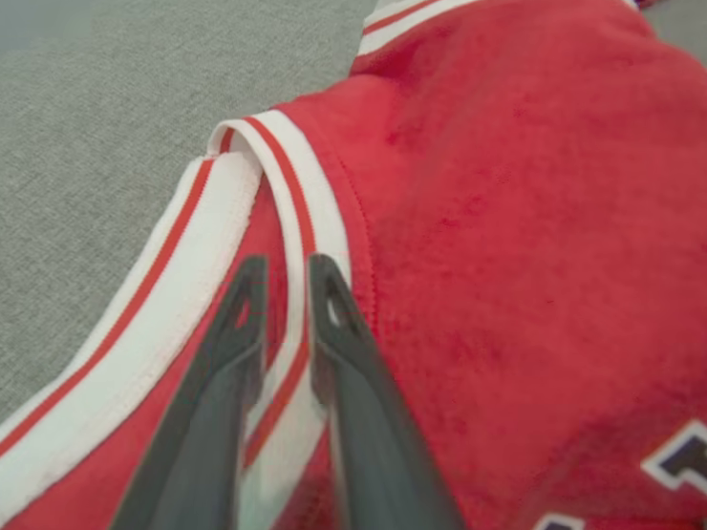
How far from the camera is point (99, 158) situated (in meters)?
0.148

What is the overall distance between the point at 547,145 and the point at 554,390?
49 mm

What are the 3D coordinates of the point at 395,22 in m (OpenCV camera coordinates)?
(0.014, -0.078, 0.149)

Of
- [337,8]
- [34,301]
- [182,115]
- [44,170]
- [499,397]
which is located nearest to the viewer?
[499,397]

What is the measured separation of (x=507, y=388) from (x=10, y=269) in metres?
0.130

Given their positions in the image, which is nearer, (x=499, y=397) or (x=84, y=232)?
(x=499, y=397)

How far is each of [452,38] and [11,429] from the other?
0.491 ft

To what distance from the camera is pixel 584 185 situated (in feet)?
0.320

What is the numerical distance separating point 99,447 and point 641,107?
0.132 metres

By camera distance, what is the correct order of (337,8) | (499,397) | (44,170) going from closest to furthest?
1. (499,397)
2. (44,170)
3. (337,8)

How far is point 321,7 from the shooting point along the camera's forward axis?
21.7 cm

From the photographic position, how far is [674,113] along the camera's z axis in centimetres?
9.8

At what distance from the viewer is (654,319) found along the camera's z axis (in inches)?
3.48

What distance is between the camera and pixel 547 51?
111mm

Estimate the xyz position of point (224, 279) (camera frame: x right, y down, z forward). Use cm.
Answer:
(-3.2, 0.3, 11.6)

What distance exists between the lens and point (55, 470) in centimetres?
9.0

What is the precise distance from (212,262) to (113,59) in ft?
0.435

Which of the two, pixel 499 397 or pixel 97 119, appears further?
pixel 97 119

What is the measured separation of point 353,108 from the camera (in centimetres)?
13.6

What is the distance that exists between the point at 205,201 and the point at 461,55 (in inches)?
3.15

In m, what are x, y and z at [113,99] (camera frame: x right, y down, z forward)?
(-0.093, -0.066, 0.168)

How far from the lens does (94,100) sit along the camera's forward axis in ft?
0.550

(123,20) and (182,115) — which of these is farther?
(123,20)
